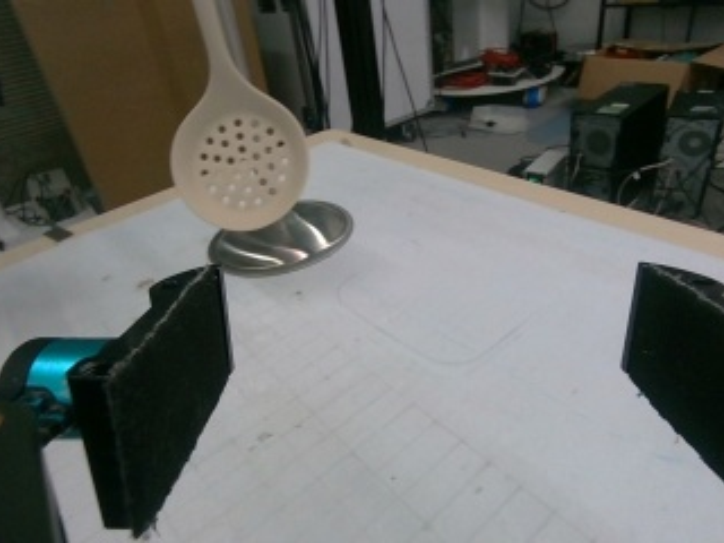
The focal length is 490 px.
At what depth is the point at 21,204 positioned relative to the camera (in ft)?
7.232

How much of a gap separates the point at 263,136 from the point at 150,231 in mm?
257

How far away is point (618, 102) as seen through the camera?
5.242 feet

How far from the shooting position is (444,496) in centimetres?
24.6

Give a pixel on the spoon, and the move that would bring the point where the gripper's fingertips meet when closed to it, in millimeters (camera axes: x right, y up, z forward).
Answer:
[238,159], offset (-105, 91, 263)

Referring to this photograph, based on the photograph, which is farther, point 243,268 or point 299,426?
point 243,268

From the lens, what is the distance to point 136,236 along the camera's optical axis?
0.555 meters

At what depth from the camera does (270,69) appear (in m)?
2.257

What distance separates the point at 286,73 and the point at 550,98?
164.3cm

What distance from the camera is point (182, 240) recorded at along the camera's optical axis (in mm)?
531

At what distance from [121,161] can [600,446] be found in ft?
6.347

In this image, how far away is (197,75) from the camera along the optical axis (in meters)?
1.804

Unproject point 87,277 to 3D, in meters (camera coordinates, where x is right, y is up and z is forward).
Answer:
(-0.274, -0.006, 0.495)

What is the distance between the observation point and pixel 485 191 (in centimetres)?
52.6

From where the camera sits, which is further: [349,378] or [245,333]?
[245,333]

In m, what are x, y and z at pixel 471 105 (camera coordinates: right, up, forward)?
(0.676, 1.024, 3.003)

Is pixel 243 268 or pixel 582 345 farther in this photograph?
pixel 243 268

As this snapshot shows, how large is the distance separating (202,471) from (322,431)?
0.070 metres
